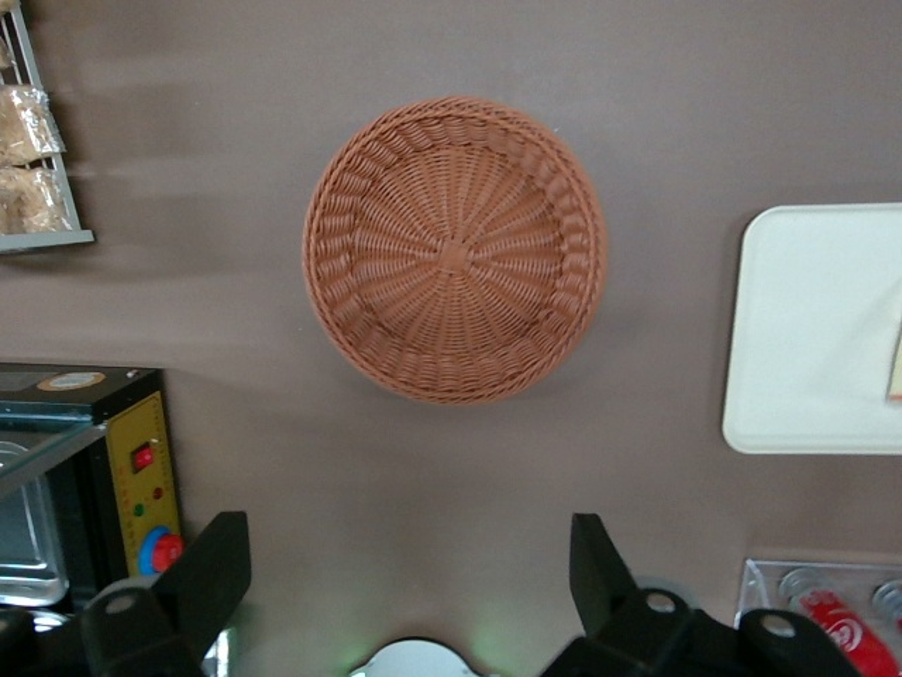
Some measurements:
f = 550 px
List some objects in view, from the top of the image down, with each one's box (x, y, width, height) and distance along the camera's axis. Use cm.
- brown wicker basket: [304, 97, 302, 306]; 56.5 cm
- plastic-wrapped bread: [0, 168, 72, 66]; 55.1 cm
- white tray: [723, 203, 179, 251]; 56.6 cm
- black and yellow oven: [0, 364, 183, 248]; 53.4 cm
- clear plastic container: [734, 559, 168, 105]; 63.4 cm
- red soda bottle: [778, 568, 121, 109]; 61.3 cm

